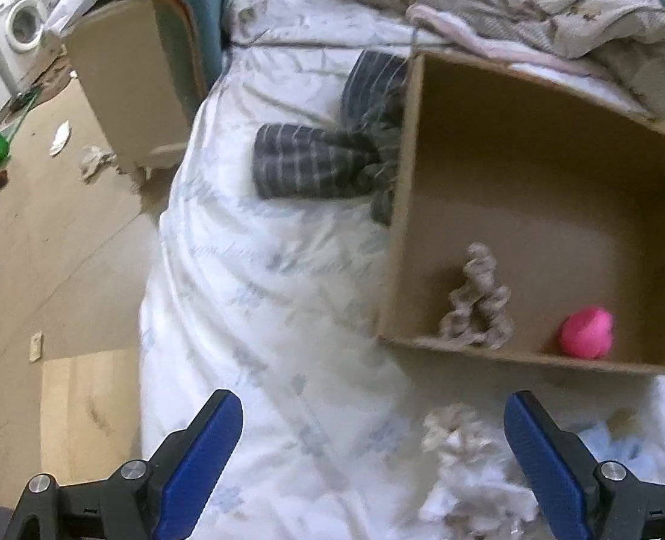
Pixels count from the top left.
Operator: Which is closest to the camera between the beige scrunchie at (475, 303) and the dark striped garment at (329, 152)?
A: the dark striped garment
B: the beige scrunchie
Robot: B
Operator: The dark striped garment at (329, 152) to the open cardboard box at (498, 86), how far?
A: 12.5 inches
B: 6.6 inches
Robot: B
Operator: What's the distance to the white-and-cream scrunchie at (462, 453) from the camera position?
A: 7.3 inches
B: 2.3 inches
C: 4.1 inches
D: 1.3 inches
Robot: A
Operator: From where this photo was taken, how far away is the cardboard cabinet at (137, 74)?
A: 13.2 inches
B: 6.7 inches
C: 26.1 inches
D: 51.5 inches
Robot: C
Operator: How far is the point at (312, 172) from me, looking through this camera?
A: 3.9 inches
B: 13.1 inches
C: 7.2 inches
Robot: B
Operator: When you look at this photo, can you tell me which of the two, the open cardboard box at (498, 86) or the point at (411, 305), is positioned farther away from the camera that took it?
A: the point at (411, 305)
B: the open cardboard box at (498, 86)
Robot: A
Operator: Pick the nearer of the rumpled patterned blanket at (558, 2) and the pink soft toy at (586, 333).
A: the pink soft toy
B: the rumpled patterned blanket
Robot: A
